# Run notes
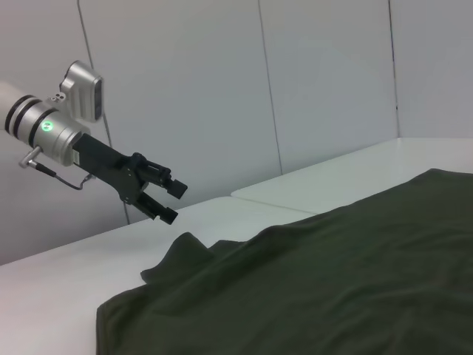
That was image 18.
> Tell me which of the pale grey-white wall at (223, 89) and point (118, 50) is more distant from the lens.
the pale grey-white wall at (223, 89)
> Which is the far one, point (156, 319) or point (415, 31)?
point (415, 31)
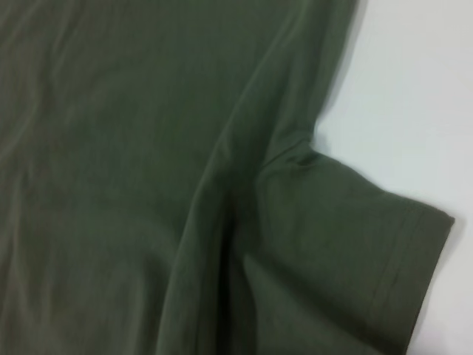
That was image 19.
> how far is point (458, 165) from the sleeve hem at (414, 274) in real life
5.9 cm
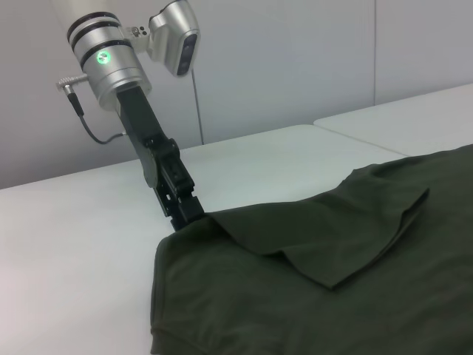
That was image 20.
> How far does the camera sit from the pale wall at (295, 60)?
89.2 cm
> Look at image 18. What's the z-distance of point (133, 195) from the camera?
63.5 cm
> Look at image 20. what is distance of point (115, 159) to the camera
82.8 cm
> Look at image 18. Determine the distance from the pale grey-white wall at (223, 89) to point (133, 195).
42.5 cm
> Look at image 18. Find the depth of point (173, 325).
44.2 cm
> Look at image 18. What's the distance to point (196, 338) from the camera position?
41.4 cm
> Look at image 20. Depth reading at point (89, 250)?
47.8 cm
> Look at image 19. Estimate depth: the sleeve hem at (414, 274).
20.6 cm
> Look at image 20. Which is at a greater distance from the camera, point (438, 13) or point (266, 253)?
point (438, 13)
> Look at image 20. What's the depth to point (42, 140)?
77.6 cm
